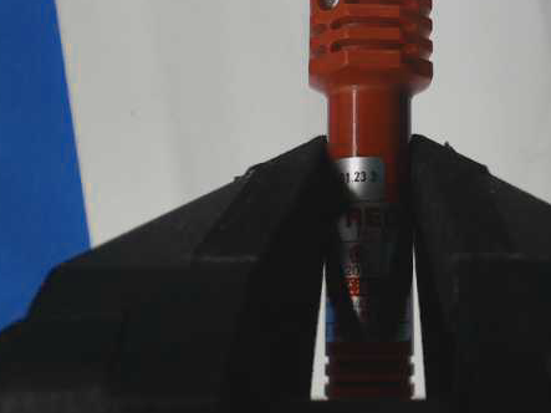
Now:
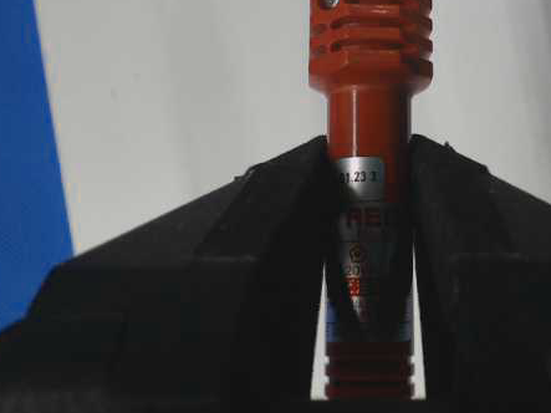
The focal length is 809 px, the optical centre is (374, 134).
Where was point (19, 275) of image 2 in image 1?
[39, 282]
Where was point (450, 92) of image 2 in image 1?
[442, 111]
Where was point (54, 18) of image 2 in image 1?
[77, 42]
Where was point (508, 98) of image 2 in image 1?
[495, 116]
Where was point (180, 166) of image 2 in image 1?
[192, 179]
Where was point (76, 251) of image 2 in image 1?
hidden
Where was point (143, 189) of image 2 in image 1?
[157, 201]
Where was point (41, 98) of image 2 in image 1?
[63, 117]
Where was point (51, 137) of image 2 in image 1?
[72, 153]
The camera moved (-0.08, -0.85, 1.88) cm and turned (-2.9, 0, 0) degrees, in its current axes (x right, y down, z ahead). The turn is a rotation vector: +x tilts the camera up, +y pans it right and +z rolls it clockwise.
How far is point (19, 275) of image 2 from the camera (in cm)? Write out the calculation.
Match in image 1: (39, 282)
Lens distortion: small
With the camera's turn undone = (39, 282) rotated by (2.9, 0, 0) degrees = (42, 240)
Disparity in y = 240 - 275 = -35 px
Pixels from centre = 240 - 134 = 106 px
Depth = (focal length * move down - pixels from centre * move ahead) / disparity = (809 * (-0.85) - 106 * 1.88) / (-35) = (-687.65 - 199.28) / (-35) = -886.93 / (-35) = 25.3 cm
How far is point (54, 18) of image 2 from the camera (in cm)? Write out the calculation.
Match in image 1: (77, 42)
Lens distortion: small
With the camera's turn undone = (77, 42) rotated by (2.9, 0, 0) degrees = (75, 0)
Disparity in x = 75 - 54 = 21 px
Pixels from centre = 75 - 374 = -299 px
Depth = (focal length * move right - pixels from centre * move ahead) / disparity = (809 * (-0.08) - (-299) * 1.88) / 21 = (-64.72 - (-562.12)) / 21 = 497.4 / 21 = 23.7 cm
